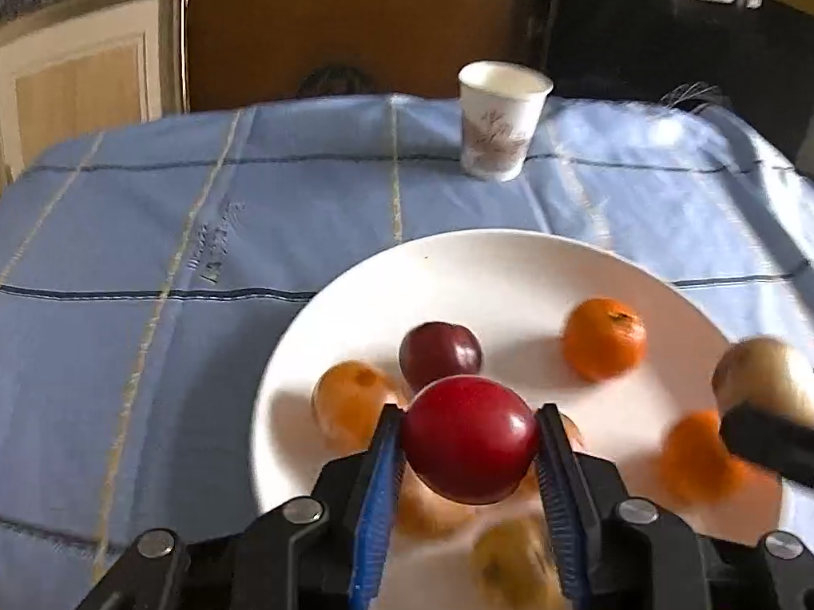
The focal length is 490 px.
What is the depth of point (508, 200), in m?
0.388
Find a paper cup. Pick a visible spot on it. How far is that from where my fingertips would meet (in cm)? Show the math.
Where the fingertips would meet: pixel (467, 426), depth: about 13.1 cm
Paper cup: pixel (504, 98), depth: about 34.5 cm
Forward = object depth - fingertip depth = 34.5 - 13.1 = 21.4 cm
Right of the fingertips: about 2.8 cm
Down from the fingertips: about -18.4 cm
Distance = sqrt(forward^2 + right^2 + down^2) = sqrt(21.4^2 + 2.8^2 + (-18.4)^2) = 28.4 cm
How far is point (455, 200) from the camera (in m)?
0.380
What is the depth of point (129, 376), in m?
0.227
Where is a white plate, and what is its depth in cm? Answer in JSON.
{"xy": [513, 286], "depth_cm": 29.6}
